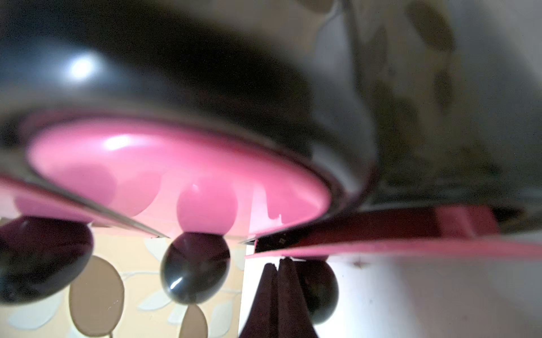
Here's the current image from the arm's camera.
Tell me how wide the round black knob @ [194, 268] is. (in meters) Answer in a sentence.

The breadth of the round black knob @ [194, 268] is about 0.029 meters.

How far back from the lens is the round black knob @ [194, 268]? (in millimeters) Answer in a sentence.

The estimated depth of the round black knob @ [194, 268] from the camera is 78 millimeters.

